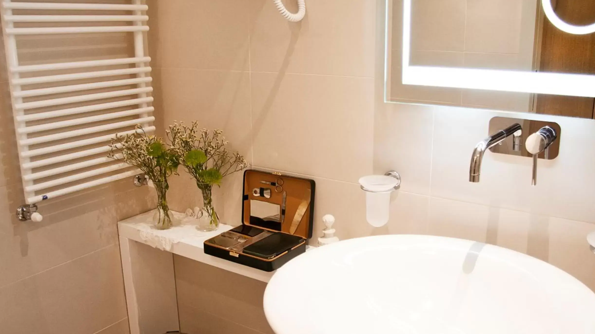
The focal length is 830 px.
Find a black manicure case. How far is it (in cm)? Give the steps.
Position in the image: (268, 222)
Opposite edges: (234, 261), (307, 178)
Apparent span = √((307 - 234)² + (261 - 178)²) = 111 px
Actual span ≈ 29.9 cm
Depth = focal length · actual span / apparent span = 830 · 29.9 / 111 = 223.6 cm
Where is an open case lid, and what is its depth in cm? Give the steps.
Position in the image: (278, 202)
Opposite edges: (243, 189), (312, 215)
Apparent span = √((312 - 243)² + (215 - 189)²) = 74 px
Actual span ≈ 20.2 cm
Depth = focal length · actual span / apparent span = 830 · 20.2 / 74 = 226.6 cm
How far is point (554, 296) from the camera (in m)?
1.70
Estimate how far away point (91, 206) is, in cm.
238.7
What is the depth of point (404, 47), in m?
1.94
